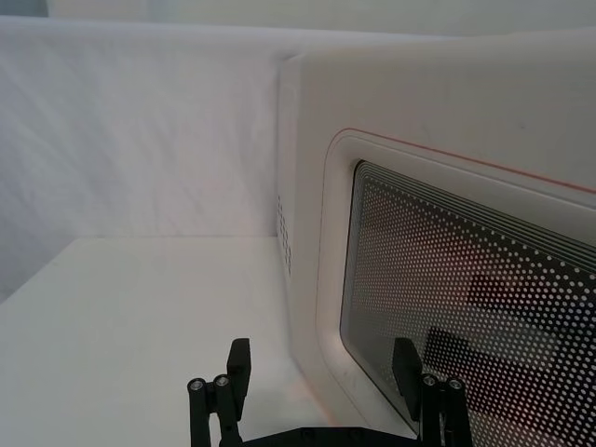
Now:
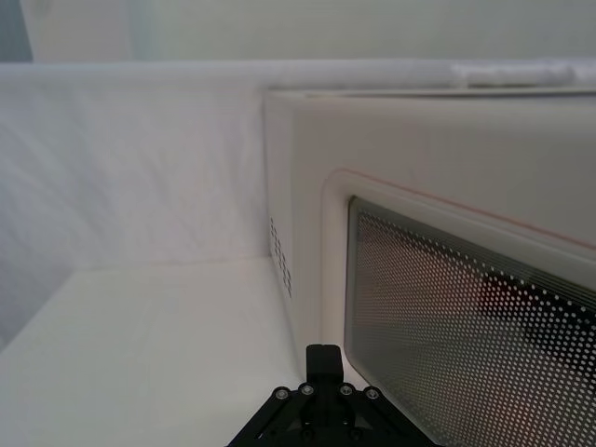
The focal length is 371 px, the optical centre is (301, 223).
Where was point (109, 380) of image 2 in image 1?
[95, 345]
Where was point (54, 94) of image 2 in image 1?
[64, 50]
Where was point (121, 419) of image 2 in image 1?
[102, 386]
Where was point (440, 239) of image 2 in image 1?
[453, 207]
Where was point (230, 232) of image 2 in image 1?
[236, 208]
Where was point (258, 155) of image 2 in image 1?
[270, 130]
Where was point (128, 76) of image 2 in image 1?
[141, 37]
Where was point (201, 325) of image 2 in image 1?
[197, 299]
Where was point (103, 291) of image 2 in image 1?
[103, 257]
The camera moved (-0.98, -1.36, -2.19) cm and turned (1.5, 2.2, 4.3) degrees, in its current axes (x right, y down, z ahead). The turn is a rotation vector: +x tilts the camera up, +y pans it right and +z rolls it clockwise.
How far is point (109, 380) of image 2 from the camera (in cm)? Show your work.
In image 1: (95, 345)
Lens distortion: small
Corrected for the turn = (95, 345) rotated by (-1.5, -2.2, -4.3) degrees = (84, 375)
Shift in x = 84 − 109 = -25 px
Pixels from centre = 84 − 301 = -217 px
Depth = (focal length × move right − pixels from centre × move ahead) ÷ shift = (371 × (-0.98) − (-217) × (-2.19)) ÷ (-25) = (-363.58 − 475.23) ÷ (-25) = -838.81 ÷ (-25) = 33.6 cm
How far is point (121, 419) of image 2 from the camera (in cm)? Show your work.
In image 1: (102, 386)
Lens distortion: small
Corrected for the turn = (102, 386) rotated by (-1.5, -2.2, -4.3) degrees = (94, 417)
Shift in x = 94 − 121 = -27 px
Pixels from centre = 94 − 301 = -207 px
Depth = (focal length × move right − pixels from centre × move ahead) ÷ shift = (371 × (-0.98) − (-207) × (-2.19)) ÷ (-27) = (-363.58 − 453.33) ÷ (-27) = -816.91 ÷ (-27) = 30.3 cm
